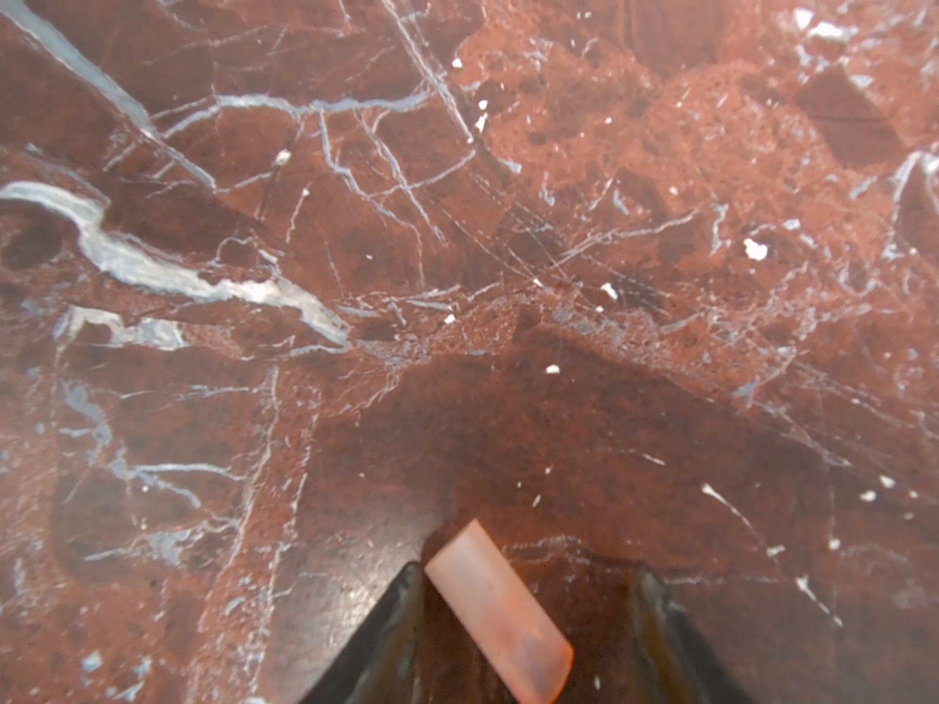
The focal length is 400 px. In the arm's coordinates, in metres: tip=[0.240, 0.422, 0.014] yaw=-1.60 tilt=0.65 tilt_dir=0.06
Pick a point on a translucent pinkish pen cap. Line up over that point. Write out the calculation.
Translucent pinkish pen cap: pixel (529, 653)
Spot straight below the gripper: (516, 581)
Error right in the image ≈ 0.002 m
Error up in the image ≈ -0.014 m
Image right, in the arm's axes = (cos(yaw), sin(yaw)) = (cos(-1.60), sin(-1.60)) = (-0.029, -1.000)
Image up, in the arm's axes = (-sin(yaw), cos(yaw)) = (1.000, -0.029)
Move = error right × image right + error up × image up = 0.002 × (-0.029, -1.000) + (-0.014) × (1.000, -0.029) = (-0.014, -0.002) m
Goal = tip + move = (0.240, 0.422) + (-0.014, -0.002) = (0.226, 0.420) m
Length of the move = √((-0.014)² + (-0.002)²) = 0.014 m
Lined up already (within 0.02 m)? 0.014 < 0.02, so yes
